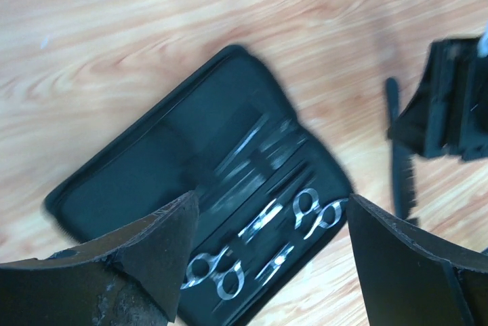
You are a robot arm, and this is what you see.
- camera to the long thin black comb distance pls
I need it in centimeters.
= 35.2
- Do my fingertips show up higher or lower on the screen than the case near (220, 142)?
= lower
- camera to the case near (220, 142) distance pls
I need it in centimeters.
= 27.2
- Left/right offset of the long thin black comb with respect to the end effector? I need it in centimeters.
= 14.9 to the right
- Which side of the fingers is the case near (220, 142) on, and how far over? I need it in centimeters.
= 4.9 to the left
